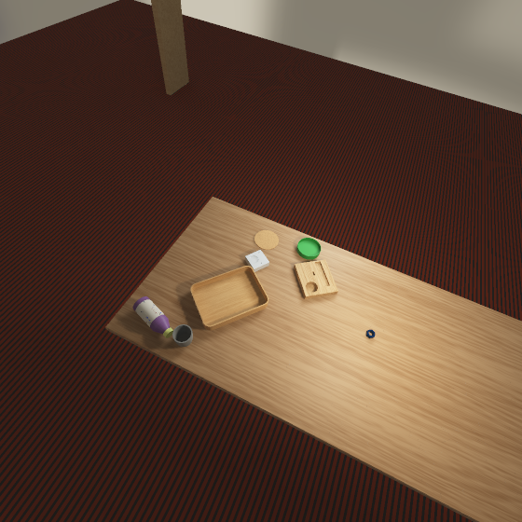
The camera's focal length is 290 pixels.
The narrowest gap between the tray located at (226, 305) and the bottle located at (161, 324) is 9.0 cm.
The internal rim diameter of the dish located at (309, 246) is 9.0 cm.
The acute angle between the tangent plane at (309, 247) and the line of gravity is 90°.
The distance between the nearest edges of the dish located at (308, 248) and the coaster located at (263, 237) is 7.5 cm.
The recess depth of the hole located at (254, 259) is 0.3 cm.
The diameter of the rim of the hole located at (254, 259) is 3.2 cm.
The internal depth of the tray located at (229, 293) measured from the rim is 3.1 cm.
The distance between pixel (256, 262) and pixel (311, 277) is 20.7 cm.
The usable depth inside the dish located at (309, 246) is 1.7 cm.
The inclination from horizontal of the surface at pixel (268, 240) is 0°.
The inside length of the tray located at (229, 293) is 22.1 cm.
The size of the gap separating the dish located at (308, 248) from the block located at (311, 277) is 2.0 cm.
